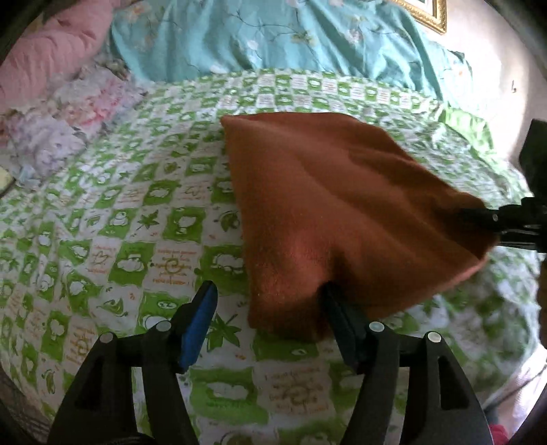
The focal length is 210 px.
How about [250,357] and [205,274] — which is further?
[205,274]

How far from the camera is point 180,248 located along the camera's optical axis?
6.43 inches

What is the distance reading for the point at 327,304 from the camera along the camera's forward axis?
0.100 metres

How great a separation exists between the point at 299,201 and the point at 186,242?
98 mm

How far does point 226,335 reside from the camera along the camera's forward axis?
0.390 feet

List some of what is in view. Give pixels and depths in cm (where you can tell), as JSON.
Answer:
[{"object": "teal floral duvet", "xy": [274, 38]}, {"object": "folded rust-orange fleece garment", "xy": [335, 212], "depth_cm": 13.6}, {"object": "green-and-white checked bedspread", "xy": [137, 219], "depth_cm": 18.3}]

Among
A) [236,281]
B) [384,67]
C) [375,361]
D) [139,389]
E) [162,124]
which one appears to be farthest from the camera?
[384,67]

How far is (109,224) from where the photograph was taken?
0.176 meters

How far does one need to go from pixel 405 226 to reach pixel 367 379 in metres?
0.128

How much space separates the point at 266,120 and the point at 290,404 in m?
0.312

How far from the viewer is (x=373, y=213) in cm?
14.7

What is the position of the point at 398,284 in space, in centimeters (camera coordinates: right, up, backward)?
(8.0, -3.3, -11.1)

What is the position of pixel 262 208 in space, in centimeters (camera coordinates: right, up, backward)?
(-0.5, 1.4, -13.4)

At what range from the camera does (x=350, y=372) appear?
3.94 inches

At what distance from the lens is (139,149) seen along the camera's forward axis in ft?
0.935

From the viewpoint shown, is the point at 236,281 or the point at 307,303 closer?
the point at 307,303

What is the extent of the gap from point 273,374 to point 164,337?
6.9 centimetres

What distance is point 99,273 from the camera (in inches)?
5.39
